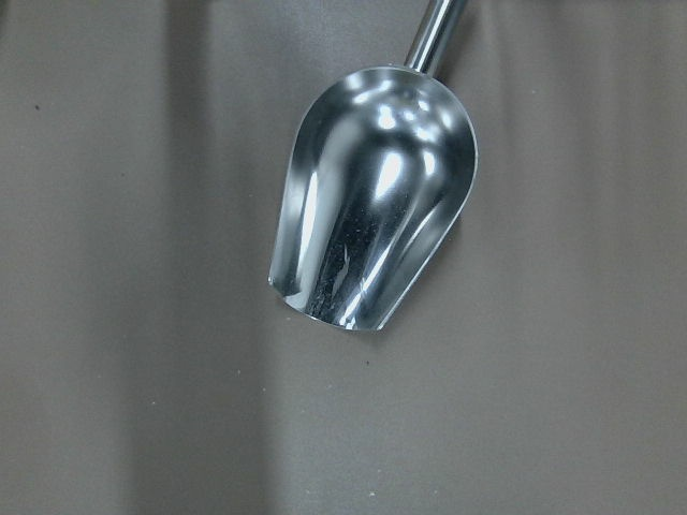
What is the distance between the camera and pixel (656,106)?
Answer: about 30.3 cm
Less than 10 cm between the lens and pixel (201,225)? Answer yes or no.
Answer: no
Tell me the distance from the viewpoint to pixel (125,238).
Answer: about 29.9 cm
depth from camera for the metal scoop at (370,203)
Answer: about 27.7 cm
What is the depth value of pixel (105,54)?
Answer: about 29.9 cm
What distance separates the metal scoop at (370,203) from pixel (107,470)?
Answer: about 22.5 cm
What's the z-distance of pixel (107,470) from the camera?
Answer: about 29.9 cm
